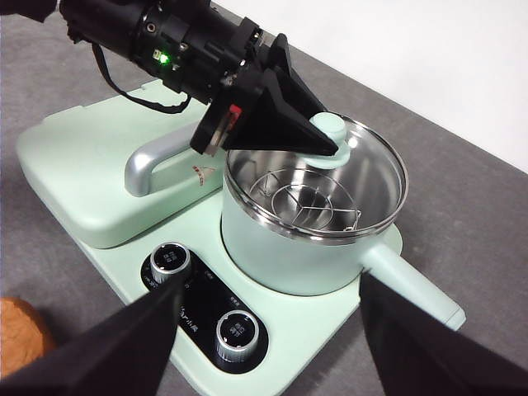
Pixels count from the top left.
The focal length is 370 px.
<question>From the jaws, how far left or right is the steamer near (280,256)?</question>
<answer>right by 0.3in</answer>
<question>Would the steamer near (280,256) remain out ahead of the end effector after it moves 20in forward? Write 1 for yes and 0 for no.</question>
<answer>0</answer>
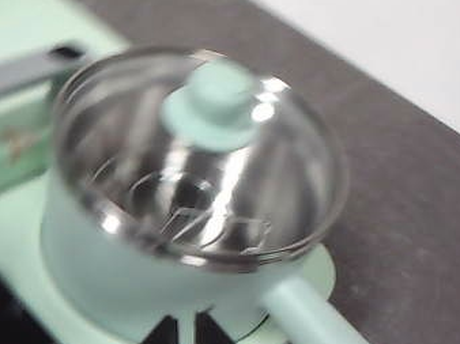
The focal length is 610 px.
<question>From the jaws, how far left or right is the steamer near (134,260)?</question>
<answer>left by 0.9in</answer>
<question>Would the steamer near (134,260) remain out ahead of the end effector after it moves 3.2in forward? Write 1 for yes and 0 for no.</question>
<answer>1</answer>
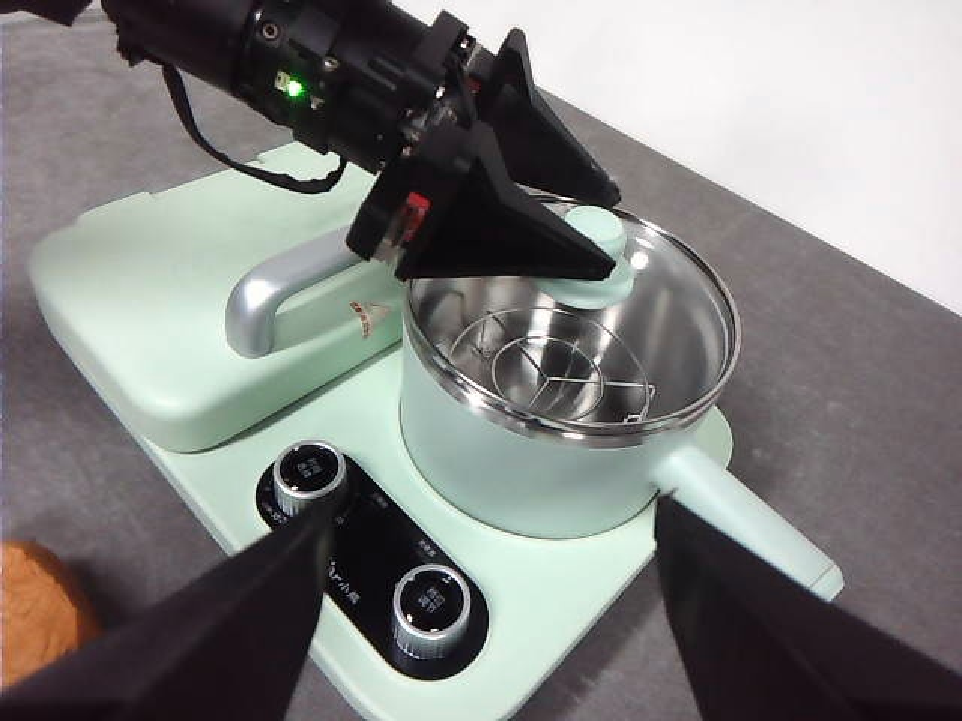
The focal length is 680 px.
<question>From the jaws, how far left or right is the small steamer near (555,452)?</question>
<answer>right by 1.0in</answer>
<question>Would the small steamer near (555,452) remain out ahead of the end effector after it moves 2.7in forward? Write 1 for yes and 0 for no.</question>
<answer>1</answer>
